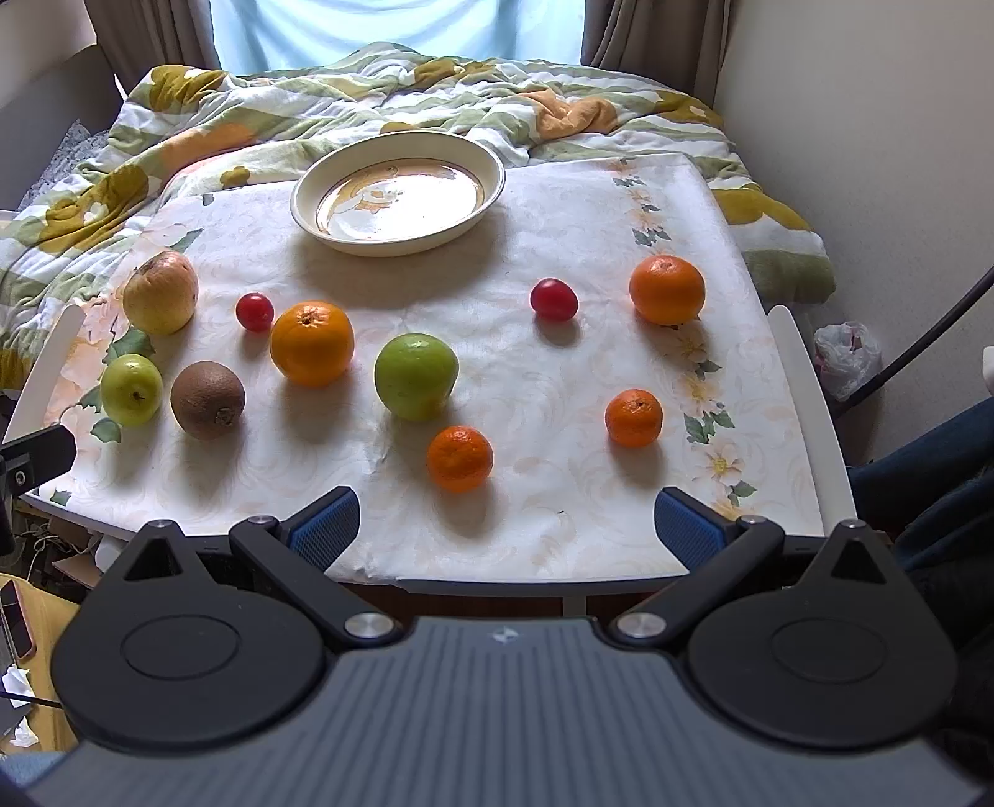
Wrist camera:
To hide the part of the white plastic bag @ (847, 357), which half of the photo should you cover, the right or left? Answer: right
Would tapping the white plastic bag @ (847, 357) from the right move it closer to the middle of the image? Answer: yes
